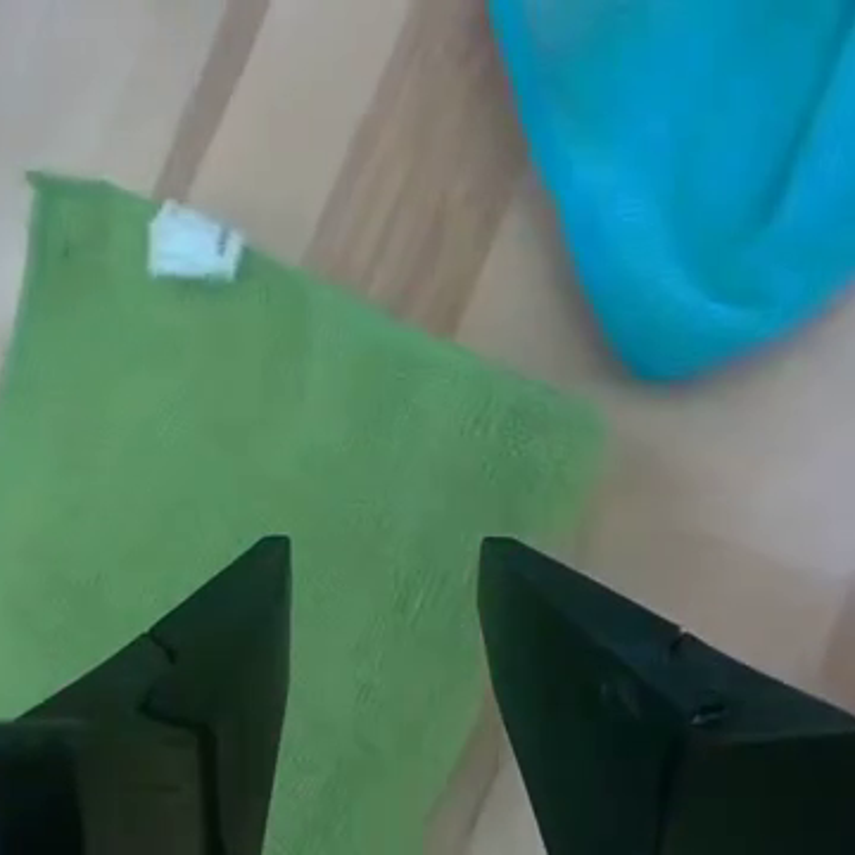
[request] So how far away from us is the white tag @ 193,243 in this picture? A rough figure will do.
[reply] 7 inches
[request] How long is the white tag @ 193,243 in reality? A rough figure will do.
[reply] 1 inch
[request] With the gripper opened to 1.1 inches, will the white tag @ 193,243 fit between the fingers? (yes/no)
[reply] yes
